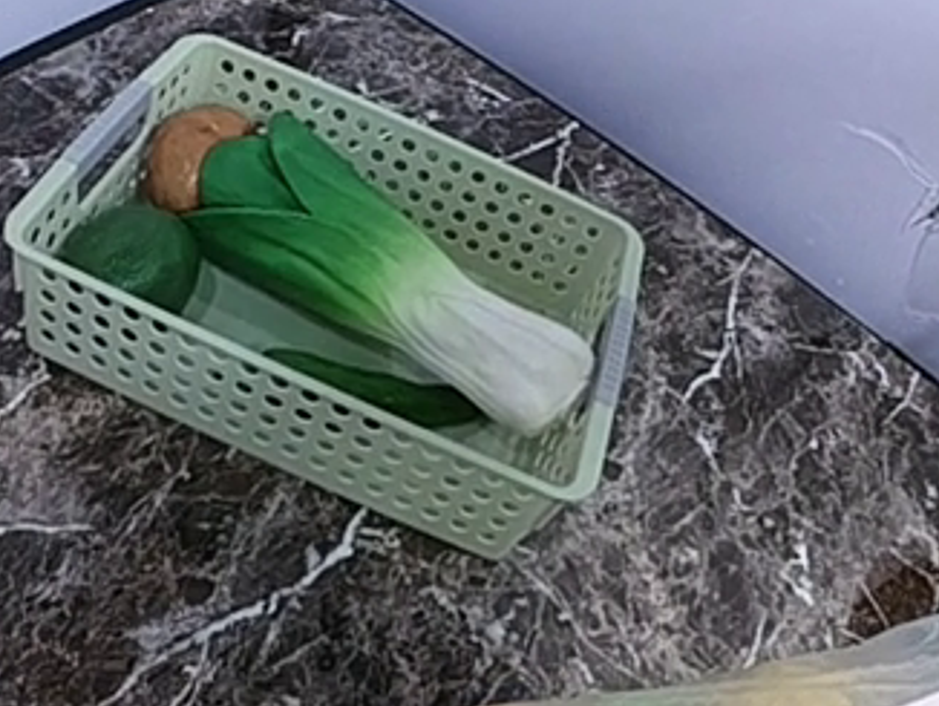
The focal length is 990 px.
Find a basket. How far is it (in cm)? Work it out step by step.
Position in the image: (476, 488)
Edges: (55, 162), (611, 415)
Span in pixels = sqrt((611 - 55)^2 + (415 - 162)^2) = 611 px
True span: about 29.6 cm
Depth = focal length * true span / span in pixels = 990 * 29.6 / 611 = 48.0 cm
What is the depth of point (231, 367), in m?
0.429
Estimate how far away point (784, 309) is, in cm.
72.3
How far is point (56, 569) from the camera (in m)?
0.409
